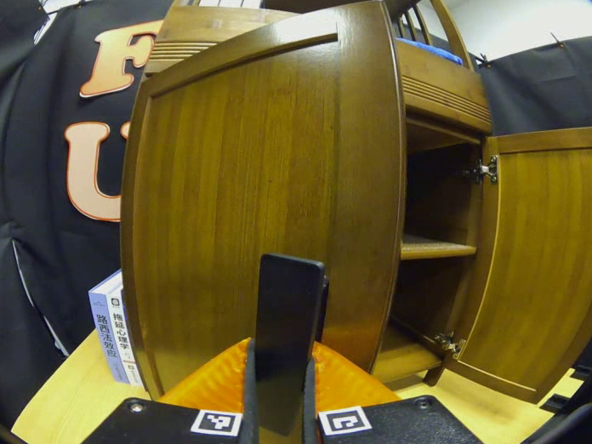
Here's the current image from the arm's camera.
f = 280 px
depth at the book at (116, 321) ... 37 centimetres
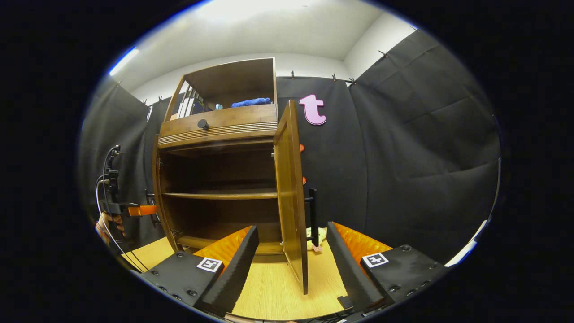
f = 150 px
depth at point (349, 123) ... 105 centimetres
